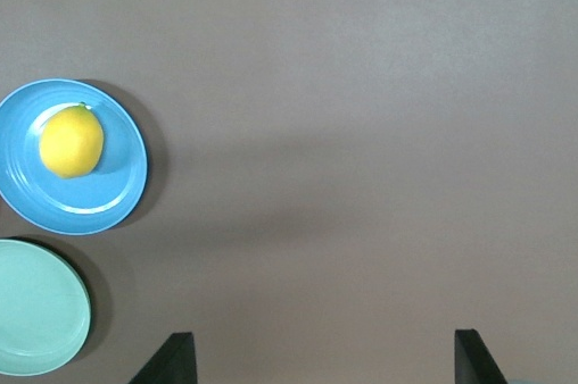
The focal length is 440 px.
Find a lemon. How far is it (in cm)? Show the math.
Pixel: (72, 141)
Edge pixels: (56, 112), (86, 172)
Span in the image = √((86 - 56)² + (172 - 112)²) = 67 px
Real span ≈ 7.6 cm
Depth = focal length × real span / span in the image = 440 × 7.6 / 67 = 49.9 cm
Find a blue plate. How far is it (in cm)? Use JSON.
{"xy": [108, 199], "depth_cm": 57.2}
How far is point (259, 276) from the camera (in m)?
0.60
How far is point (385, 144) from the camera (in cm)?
56.8
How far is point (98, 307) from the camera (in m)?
0.61
